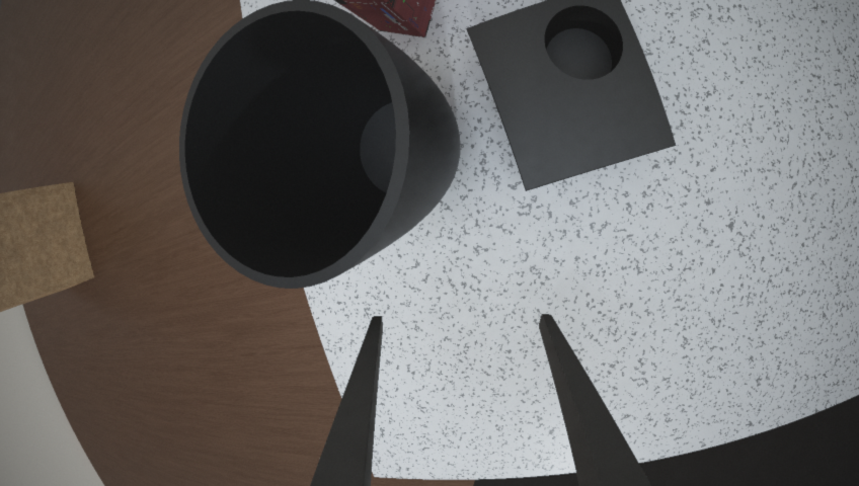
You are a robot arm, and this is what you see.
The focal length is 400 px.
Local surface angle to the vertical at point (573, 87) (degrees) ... 90 deg
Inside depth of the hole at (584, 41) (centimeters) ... 3.6 cm
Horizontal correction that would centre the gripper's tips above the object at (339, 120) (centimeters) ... 9.2 cm
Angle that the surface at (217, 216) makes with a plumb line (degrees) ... 0 deg
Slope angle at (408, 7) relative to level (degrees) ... 90 deg
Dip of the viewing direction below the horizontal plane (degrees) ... 70 deg
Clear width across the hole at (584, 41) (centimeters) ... 3.8 cm
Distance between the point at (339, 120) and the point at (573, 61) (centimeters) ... 13.7 cm
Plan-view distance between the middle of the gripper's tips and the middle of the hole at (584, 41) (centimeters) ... 13.8 cm
